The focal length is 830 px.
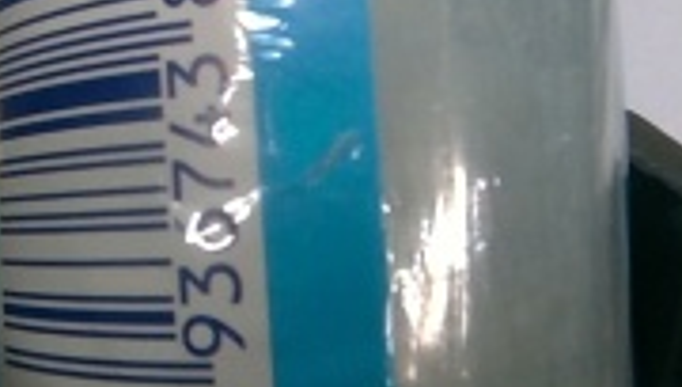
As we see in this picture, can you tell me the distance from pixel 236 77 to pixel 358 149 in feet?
0.036

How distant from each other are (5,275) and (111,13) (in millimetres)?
26

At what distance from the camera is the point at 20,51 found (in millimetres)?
70

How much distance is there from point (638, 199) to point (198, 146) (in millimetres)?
51

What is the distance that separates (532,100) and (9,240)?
48 mm

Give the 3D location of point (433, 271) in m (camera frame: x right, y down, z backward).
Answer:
(0.007, 0.006, -0.067)

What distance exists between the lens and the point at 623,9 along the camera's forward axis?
272mm

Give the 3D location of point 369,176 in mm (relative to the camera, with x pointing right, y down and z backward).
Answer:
(2, -1, -65)

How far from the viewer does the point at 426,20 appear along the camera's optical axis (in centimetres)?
6.7

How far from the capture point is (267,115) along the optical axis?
0.210 ft

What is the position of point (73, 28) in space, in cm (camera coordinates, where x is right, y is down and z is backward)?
(-2.3, -1.4, -6.7)

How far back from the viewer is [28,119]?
0.069m

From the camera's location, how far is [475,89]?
2.71 inches

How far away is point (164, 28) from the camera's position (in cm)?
6.4

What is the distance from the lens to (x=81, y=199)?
67 mm

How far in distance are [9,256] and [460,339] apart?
0.040m

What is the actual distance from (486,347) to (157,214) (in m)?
0.029

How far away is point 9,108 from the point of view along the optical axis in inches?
2.80
